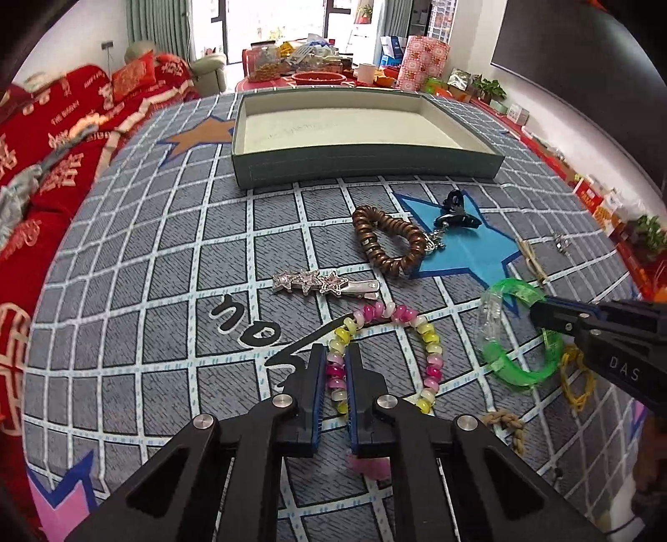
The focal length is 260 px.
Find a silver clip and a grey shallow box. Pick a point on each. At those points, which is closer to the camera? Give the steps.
Silver clip: at (309, 281), depth ≈ 14.7 cm
Grey shallow box: at (295, 134), depth ≈ 25.4 cm
Compare the depths: 14.7 < 25.4
Closer to the camera: silver clip
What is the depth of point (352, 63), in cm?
94.0
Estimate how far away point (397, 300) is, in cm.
15.1
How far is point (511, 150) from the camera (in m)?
0.334
